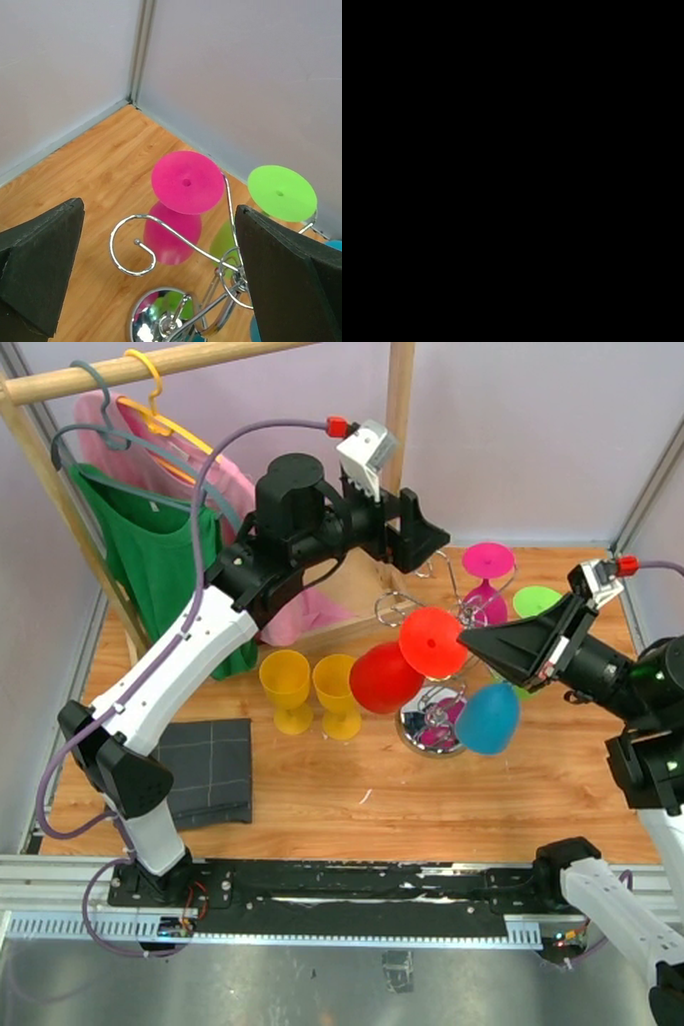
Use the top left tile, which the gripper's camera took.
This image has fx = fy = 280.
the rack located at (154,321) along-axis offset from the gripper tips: 0.032 m.
